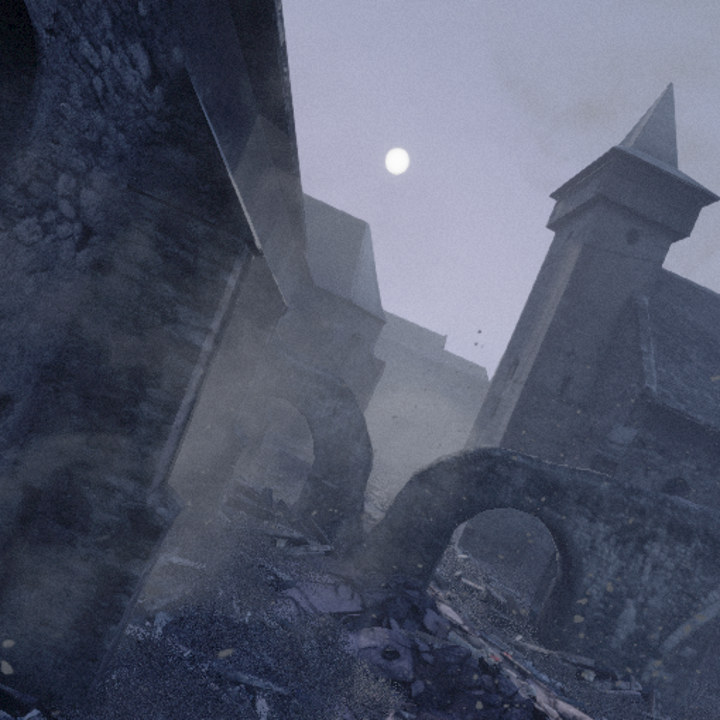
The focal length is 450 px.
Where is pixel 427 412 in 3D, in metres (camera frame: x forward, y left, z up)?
(37.47, -5.56, -4.48)

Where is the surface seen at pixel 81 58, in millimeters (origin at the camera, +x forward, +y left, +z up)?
(3171, 1918, 2064)

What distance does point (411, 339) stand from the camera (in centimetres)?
5435

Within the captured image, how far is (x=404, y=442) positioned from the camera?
3630 centimetres

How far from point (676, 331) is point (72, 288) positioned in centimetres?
1871

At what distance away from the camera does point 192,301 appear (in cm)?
430

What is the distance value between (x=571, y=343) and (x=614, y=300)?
2.31 meters

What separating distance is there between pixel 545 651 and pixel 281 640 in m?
6.44

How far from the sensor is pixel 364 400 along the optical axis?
23.1 meters

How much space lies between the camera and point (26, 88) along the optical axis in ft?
9.46

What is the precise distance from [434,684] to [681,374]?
44.1 ft

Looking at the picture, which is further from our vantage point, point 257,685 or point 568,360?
point 568,360

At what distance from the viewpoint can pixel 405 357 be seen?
1643 inches

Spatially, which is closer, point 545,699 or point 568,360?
point 545,699

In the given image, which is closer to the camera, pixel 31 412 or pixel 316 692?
pixel 31 412

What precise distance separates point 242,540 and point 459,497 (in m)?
4.76

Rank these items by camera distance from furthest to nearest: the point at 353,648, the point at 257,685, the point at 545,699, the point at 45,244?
the point at 545,699 > the point at 353,648 > the point at 257,685 > the point at 45,244

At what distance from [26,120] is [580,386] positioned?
17.2m

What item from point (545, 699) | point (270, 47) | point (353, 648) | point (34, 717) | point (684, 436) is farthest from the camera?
point (684, 436)

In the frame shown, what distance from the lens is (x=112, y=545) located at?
4.24m

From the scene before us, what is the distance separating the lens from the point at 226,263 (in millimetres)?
4324

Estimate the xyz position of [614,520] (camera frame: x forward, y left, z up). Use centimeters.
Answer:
(996, -566, -358)

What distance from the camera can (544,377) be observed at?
1643 centimetres
